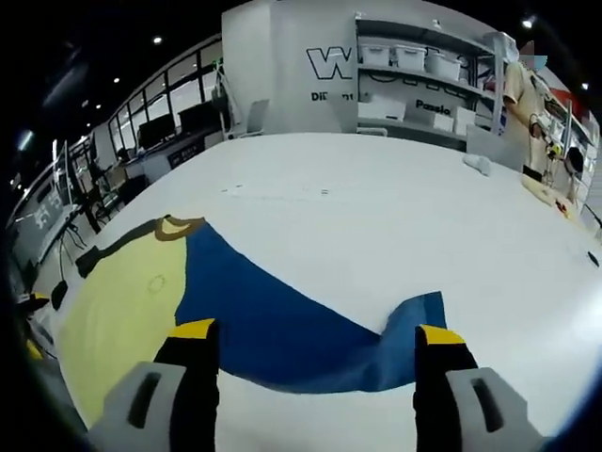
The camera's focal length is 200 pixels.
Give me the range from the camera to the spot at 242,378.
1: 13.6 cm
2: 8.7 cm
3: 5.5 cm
1

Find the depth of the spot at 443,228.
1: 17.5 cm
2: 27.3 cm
2

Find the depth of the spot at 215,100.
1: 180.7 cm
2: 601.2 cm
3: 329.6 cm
1

